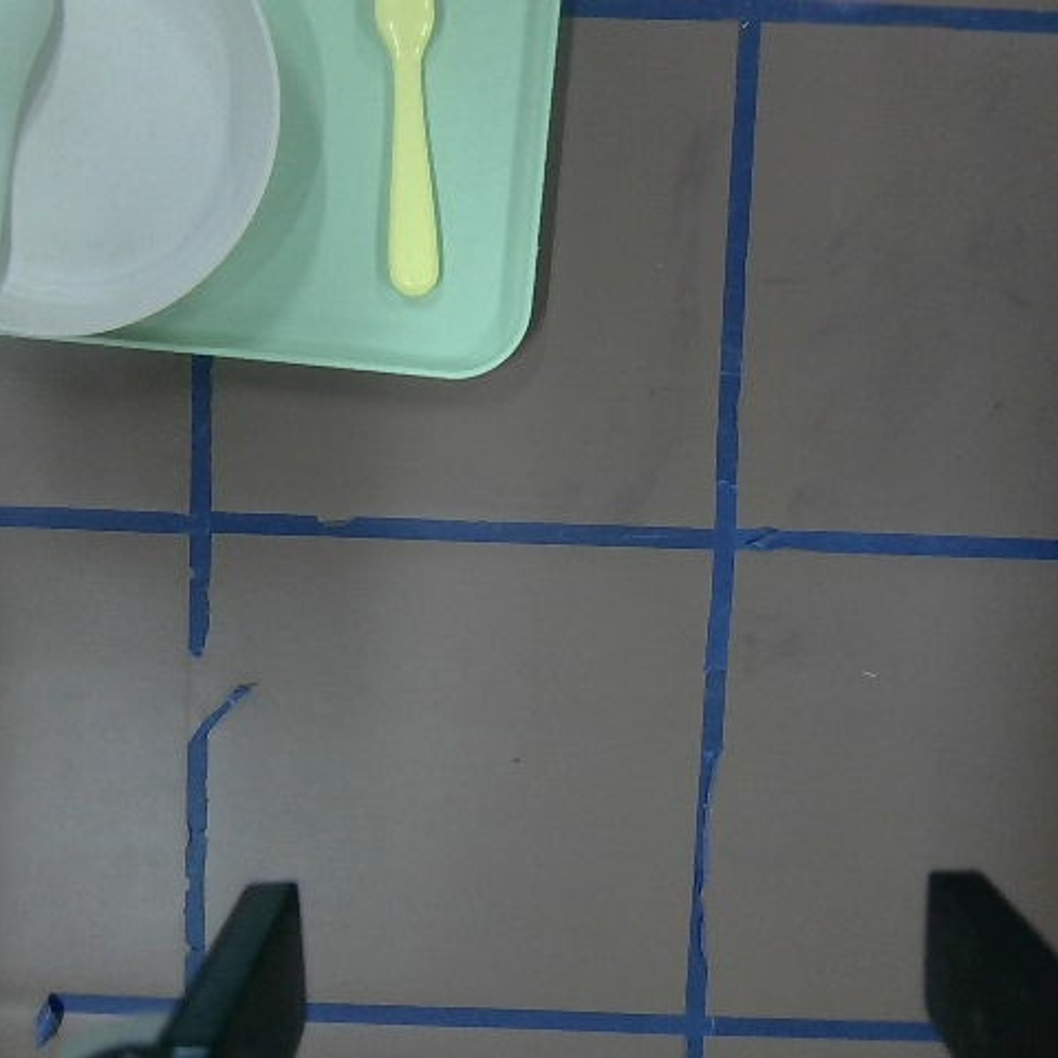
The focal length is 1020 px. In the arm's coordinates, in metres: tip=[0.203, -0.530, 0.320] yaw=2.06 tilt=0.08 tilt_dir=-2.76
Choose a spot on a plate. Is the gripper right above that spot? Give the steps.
Plate: at (146, 153)
Spot straight below the gripper: (558, 641)
Gap right in the image ≈ -0.179 m
Gap up in the image ≈ 0.226 m
Image right, in the arm's axes = (cos(yaw), sin(yaw)) = (cos(2.06), sin(2.06)) = (-0.470, 0.883)
Image up, in the arm's axes = (-sin(yaw), cos(yaw)) = (-0.883, -0.470)
Move = gap right * image right + gap up * image up = -0.179 * (-0.470, 0.883) + 0.226 * (-0.883, -0.470) = (-0.115, -0.264) m
Goal = tip + move = (0.203, -0.530) + (-0.115, -0.264) = (0.088, -0.794) m
Distance to move = sqrt((-0.115)^2 + (-0.264)^2) = 0.288 m
Lined up (within 0.02 m)? 0.288 >= 0.02, so no
